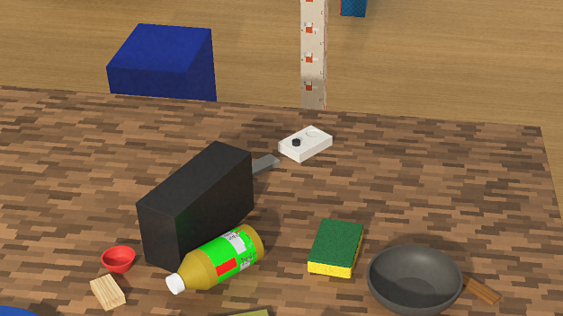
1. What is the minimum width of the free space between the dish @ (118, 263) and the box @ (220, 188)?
13 mm
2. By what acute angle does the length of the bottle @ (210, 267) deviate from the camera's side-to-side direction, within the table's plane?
40°
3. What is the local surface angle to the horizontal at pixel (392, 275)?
29°
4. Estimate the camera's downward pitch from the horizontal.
34°
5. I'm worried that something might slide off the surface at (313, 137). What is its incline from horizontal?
6°
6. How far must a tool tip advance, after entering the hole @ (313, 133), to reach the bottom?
3 mm
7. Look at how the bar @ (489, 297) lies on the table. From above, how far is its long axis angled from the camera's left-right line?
49°
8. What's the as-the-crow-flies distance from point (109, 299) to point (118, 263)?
94 mm
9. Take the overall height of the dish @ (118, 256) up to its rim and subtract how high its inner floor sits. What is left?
17 mm
